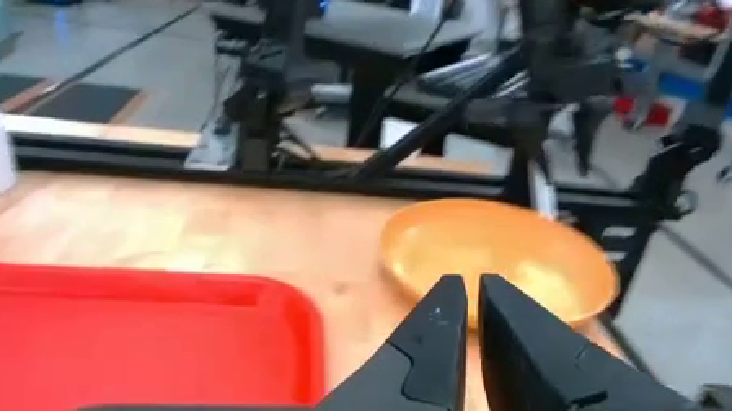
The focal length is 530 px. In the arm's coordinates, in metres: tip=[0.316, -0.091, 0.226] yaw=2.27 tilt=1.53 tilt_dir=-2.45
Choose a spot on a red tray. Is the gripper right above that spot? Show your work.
Red tray: at (30, 341)
Spot straight below the gripper: below the image
Gap right in the image ≈ -0.266 m
Gap up in the image ≈ 0.224 m
Image right, in the arm's axes = (cos(yaw), sin(yaw)) = (cos(2.27), sin(2.27)) = (-0.644, 0.765)
Image up, in the arm's axes = (-sin(yaw), cos(yaw)) = (-0.765, -0.644)
Move = gap right × image right + gap up × image up = -0.266 × (-0.644, 0.765) + 0.224 × (-0.765, -0.644) = (0.000, -0.348) m
Target = tip + move = (0.316, -0.091) + (0.000, -0.348) = (0.316, -0.439) m
Length of the move = √(0.000² + (-0.348)²) = 0.348 m
Lined up (within 0.02 m)? 0.348 ≥ 0.02, so no
